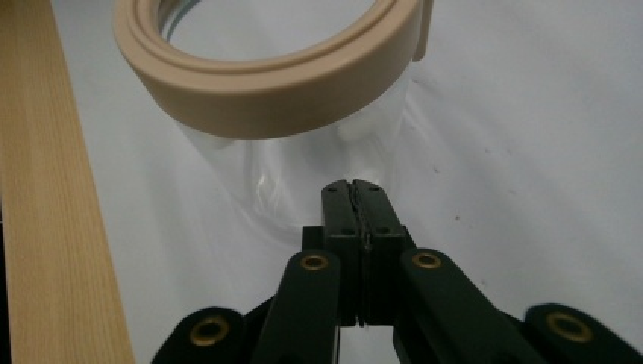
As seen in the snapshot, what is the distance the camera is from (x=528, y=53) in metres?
0.179

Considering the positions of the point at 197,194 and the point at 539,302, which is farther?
the point at 197,194

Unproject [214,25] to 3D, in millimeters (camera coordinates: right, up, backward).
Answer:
(-68, 100, -208)

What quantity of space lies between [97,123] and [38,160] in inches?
1.89

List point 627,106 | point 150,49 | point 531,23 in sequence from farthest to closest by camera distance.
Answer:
point 531,23
point 627,106
point 150,49

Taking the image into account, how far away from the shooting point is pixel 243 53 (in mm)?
198

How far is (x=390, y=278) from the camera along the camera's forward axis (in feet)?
0.244

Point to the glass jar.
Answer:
(304,182)

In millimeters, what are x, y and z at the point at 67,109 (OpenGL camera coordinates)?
(-162, 46, -209)

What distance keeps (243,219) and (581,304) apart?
0.492ft

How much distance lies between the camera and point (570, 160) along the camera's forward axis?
0.155 metres

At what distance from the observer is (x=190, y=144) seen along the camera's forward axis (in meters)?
0.178

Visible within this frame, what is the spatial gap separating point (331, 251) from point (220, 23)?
188 millimetres

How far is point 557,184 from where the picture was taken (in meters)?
0.152

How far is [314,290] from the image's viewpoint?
6.0cm

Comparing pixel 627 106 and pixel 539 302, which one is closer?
pixel 539 302

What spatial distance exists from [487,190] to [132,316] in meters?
0.173

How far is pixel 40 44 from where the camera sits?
0.759 feet
